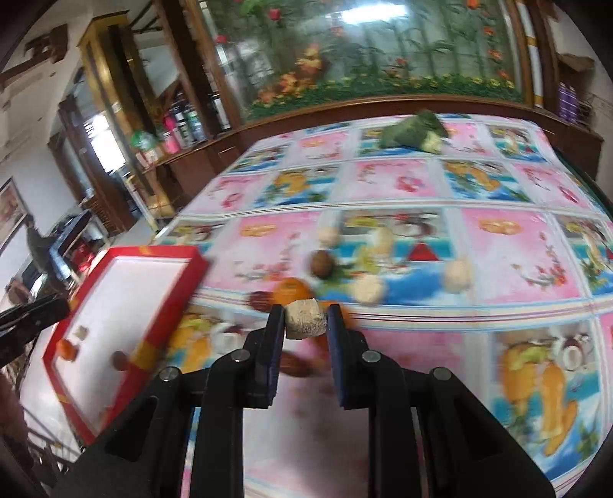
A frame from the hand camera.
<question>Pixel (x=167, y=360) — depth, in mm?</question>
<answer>182 mm, roughly.</answer>
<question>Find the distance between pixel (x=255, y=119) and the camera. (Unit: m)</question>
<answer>About 1.29 m from the camera.</answer>
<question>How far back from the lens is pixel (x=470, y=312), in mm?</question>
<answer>It's 140 mm away.</answer>
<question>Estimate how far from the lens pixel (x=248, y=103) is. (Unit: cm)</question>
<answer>About 125 cm from the camera.</answer>
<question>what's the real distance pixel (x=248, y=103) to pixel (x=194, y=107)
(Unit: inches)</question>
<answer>Estimated: 15 in.</answer>
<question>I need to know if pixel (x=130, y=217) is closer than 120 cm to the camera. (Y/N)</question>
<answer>N</answer>
